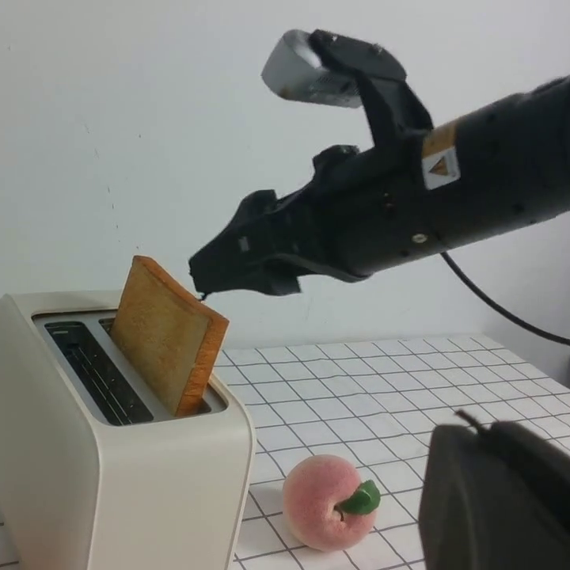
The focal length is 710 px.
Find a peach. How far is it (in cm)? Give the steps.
Pixel: (330, 503)
Edge pixels: (290, 472), (365, 535)
Span in pixels = √((365 − 290)² + (535 − 472)²) = 98 px
Actual span ≈ 7.7 cm
Distance = focal length × actual span ÷ span in pixels = 710 × 7.7 ÷ 98 = 55.8 cm
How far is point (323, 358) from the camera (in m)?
0.94
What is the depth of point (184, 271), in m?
0.84
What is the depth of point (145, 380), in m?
0.50
